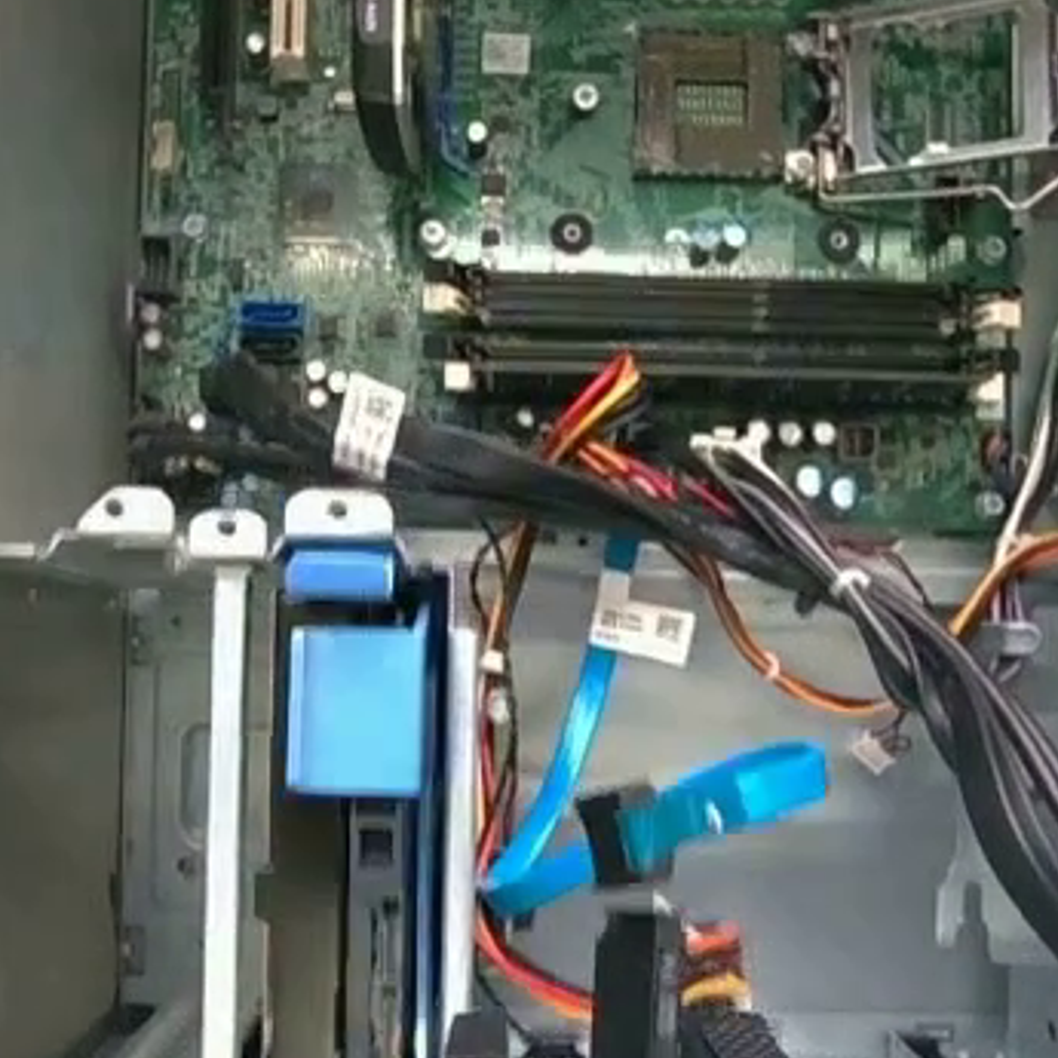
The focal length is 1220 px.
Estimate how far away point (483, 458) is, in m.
0.264
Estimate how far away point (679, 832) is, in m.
0.168
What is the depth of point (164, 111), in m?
0.338
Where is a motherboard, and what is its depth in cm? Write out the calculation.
Pixel: (501, 121)
Edges: (145, 157), (1022, 195)
Apparent size = √((1022 − 145)² + (195 − 157)²) = 878 px
Actual size ≈ 23.9 cm
Distance from the camera = focal length × actual size / apparent size = 1220 × 23.9 / 878 = 33.2 cm
